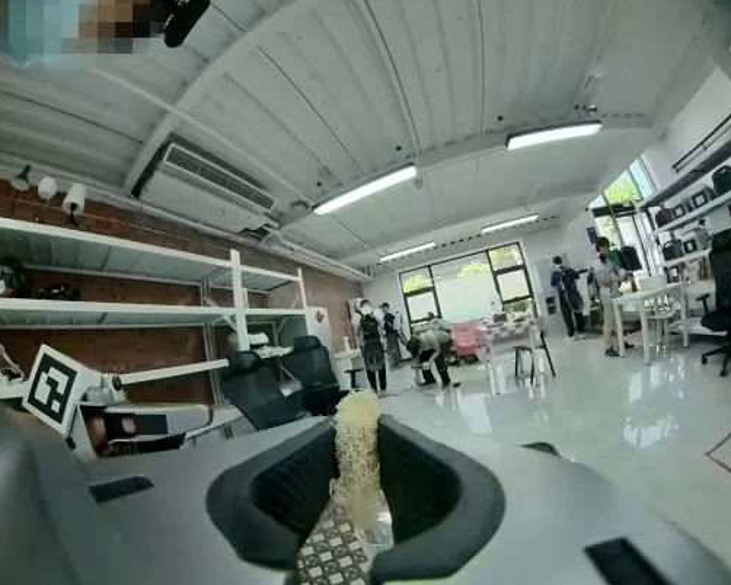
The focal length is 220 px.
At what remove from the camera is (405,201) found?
325.5 cm

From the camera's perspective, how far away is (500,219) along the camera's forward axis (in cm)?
403.8

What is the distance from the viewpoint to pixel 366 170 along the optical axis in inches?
97.28

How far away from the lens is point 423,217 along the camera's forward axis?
12.610ft

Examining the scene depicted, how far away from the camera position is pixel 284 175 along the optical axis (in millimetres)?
2253

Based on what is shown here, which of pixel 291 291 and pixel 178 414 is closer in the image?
pixel 178 414

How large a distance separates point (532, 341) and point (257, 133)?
3.465 metres

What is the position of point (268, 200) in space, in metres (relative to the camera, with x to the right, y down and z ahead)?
(-1.065, -1.038, 2.249)

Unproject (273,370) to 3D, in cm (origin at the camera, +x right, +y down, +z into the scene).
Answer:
(-120.7, 100.9, 263.7)

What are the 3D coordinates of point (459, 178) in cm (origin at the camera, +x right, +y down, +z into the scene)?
(130.5, -160.4, 278.8)

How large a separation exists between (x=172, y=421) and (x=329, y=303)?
432.6 centimetres

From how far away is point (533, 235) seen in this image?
14.551 feet

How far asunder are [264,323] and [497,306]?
15.934ft

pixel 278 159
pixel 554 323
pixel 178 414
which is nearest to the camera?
pixel 178 414

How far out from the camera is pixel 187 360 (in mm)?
1683

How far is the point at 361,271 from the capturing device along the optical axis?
18.387 feet

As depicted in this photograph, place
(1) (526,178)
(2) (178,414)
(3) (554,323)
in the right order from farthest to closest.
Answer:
(3) (554,323)
(1) (526,178)
(2) (178,414)

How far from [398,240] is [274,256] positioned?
2.299 metres

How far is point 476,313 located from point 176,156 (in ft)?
18.955

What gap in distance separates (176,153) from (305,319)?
2.128 m

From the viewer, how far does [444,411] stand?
85.33 inches

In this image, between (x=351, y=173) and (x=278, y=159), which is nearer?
(x=278, y=159)

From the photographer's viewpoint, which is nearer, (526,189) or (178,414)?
(178,414)
